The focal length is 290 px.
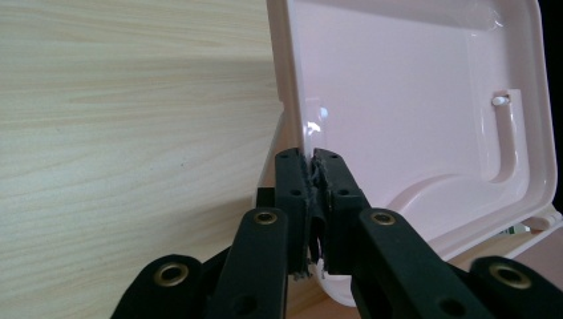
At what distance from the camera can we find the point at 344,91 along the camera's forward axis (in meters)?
0.18

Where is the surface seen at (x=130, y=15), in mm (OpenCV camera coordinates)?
(-146, -140, 277)

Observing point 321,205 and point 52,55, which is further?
point 52,55

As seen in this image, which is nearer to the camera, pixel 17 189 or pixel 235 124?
pixel 17 189

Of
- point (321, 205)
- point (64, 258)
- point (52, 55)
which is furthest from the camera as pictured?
point (52, 55)

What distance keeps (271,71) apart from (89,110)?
0.18 metres

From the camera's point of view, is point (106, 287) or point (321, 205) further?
point (106, 287)

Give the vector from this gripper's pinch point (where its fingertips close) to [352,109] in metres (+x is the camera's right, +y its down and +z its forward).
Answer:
(0.035, -0.039, 0.068)

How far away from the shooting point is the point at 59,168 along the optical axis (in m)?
0.20

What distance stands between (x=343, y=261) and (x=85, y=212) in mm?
190

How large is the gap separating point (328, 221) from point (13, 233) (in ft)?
0.67

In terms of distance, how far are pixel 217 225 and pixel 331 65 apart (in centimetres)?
14.6

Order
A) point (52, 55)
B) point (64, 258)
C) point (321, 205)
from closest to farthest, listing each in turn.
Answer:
point (321, 205)
point (64, 258)
point (52, 55)

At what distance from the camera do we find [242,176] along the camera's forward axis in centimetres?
25.4

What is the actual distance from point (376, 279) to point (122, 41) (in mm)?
290

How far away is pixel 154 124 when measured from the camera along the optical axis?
0.24 meters

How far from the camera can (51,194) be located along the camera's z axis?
0.630 ft

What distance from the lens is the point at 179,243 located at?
212 mm

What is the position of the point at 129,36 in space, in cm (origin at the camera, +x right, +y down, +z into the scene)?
(-14.2, -11.5, 26.7)

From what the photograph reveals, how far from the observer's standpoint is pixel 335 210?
8.1 cm

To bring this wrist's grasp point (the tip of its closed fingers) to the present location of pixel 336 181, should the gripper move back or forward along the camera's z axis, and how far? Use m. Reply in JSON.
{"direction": "back", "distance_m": 0.024}

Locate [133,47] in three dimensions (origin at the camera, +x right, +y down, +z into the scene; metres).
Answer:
(-0.136, -0.103, 0.264)

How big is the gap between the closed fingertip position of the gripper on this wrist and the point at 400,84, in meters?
0.13

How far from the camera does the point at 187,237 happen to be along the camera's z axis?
21.6cm

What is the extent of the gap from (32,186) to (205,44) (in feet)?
0.64

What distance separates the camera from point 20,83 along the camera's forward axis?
0.700ft

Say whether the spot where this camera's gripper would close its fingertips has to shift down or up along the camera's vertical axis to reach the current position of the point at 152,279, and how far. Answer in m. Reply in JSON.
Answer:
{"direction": "down", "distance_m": 0.017}
